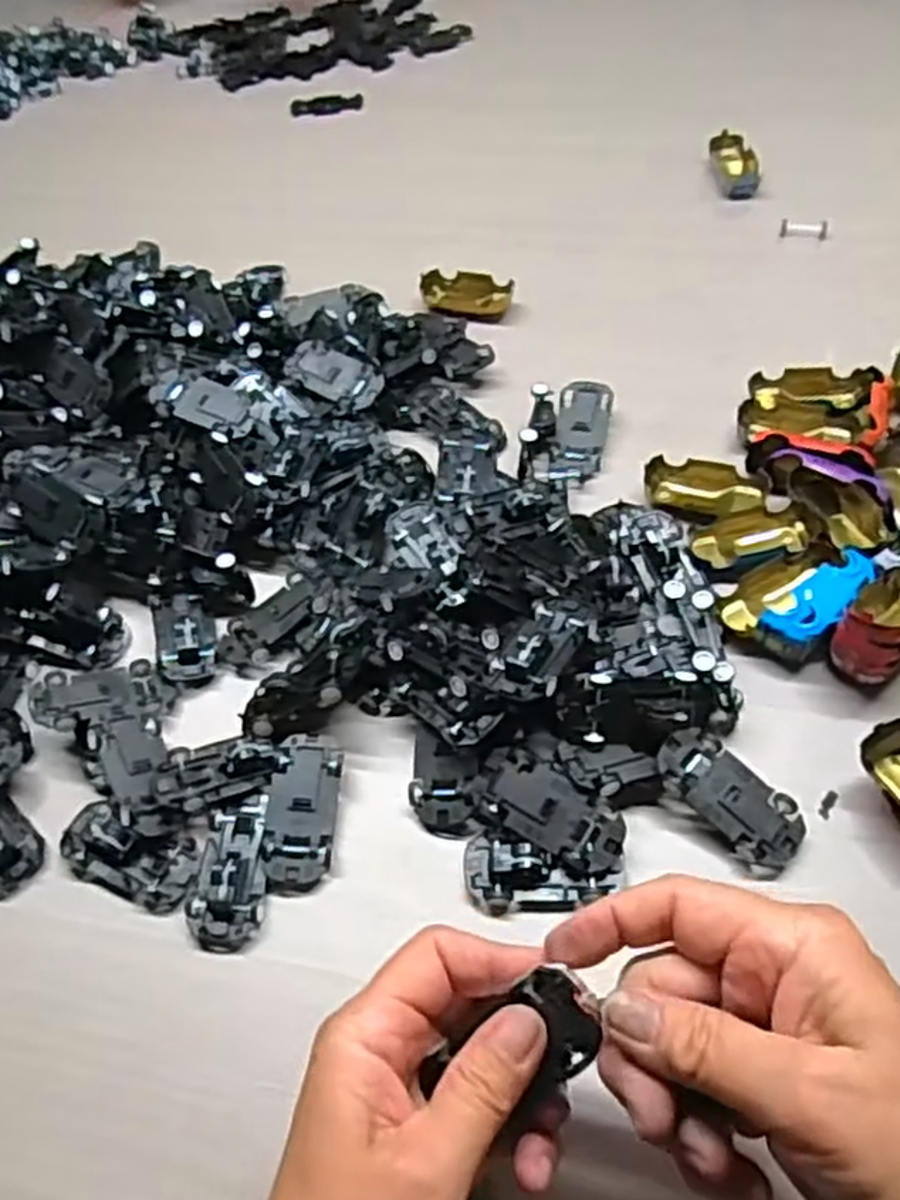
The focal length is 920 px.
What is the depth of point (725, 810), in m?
0.38
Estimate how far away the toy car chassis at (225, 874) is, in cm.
38.9
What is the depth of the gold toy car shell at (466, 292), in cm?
62.1
